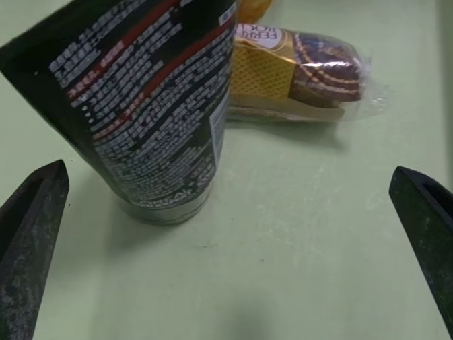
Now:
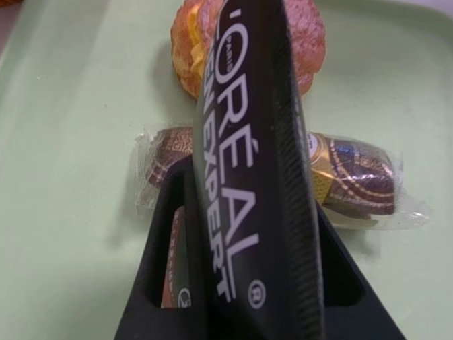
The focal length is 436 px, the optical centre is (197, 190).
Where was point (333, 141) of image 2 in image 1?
[298, 33]
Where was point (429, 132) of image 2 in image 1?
[402, 36]
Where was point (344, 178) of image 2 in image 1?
[307, 64]
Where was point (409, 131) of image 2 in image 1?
[382, 35]
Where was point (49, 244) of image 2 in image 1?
[23, 146]
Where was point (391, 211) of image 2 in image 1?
[356, 97]
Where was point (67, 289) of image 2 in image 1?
hidden
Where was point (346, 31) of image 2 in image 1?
out of view
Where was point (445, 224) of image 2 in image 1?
[416, 121]
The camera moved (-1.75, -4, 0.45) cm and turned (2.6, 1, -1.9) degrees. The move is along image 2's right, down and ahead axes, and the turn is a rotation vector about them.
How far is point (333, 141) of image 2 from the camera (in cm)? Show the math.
In image 1: (298, 33)
Lens distortion: small
Corrected for the turn = (298, 33) rotated by (-2.6, -1, 1.9) degrees = (293, 59)
Disparity in y = 59 - 141 = -82 px
Pixels from centre = 59 - 190 = -131 px
Depth = (focal length * move down - pixels from centre * move ahead) / disparity = (436 * (-4) - (-131) * 0.45) / (-82) = (-1744 - (-58.95)) / (-82) = -1685.05 / (-82) = 20.5 cm
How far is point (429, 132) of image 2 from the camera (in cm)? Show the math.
In image 1: (402, 36)
Lens distortion: small
Corrected for the turn = (402, 36) rotated by (-2.6, -1, 1.9) degrees = (394, 66)
Disparity in y = 66 - 132 = -66 px
Pixels from centre = 66 - 190 = -124 px
Depth = (focal length * move down - pixels from centre * move ahead) / disparity = (436 * (-4) - (-124) * 0.45) / (-66) = (-1744 - (-55.8)) / (-66) = -1688.2 / (-66) = 25.6 cm
